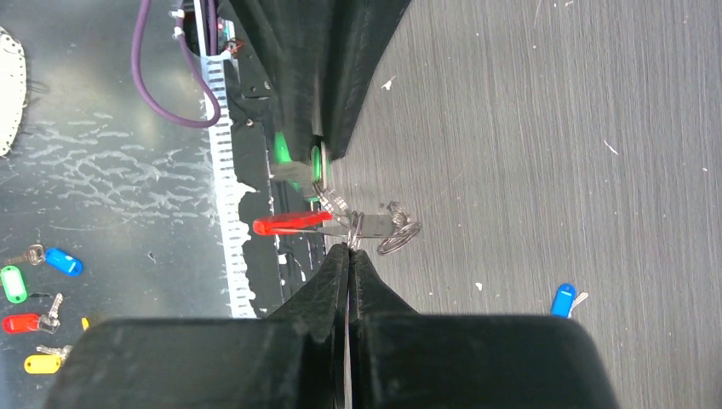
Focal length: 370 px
how far away is the blue key at (x=562, y=300) from the camera in this shot
I need it in inches.
The camera is 18.5 inches from the blue key at (x=562, y=300).

I'd like the distance from the camera to pixel (x=562, y=119). I need it in inches.
It's roughly 18.1 inches from the lens.

How far would I have to move to get from pixel (x=69, y=235) to the blue key at (x=562, y=300) in a straight line (inches)?
~25.0 inches

What's the z-distance of pixel (x=169, y=271) from the camera (inches)?
Approximately 18.4 inches.

How far is pixel (x=640, y=352) from where the picture was taken (inches)?
That's 18.8 inches.

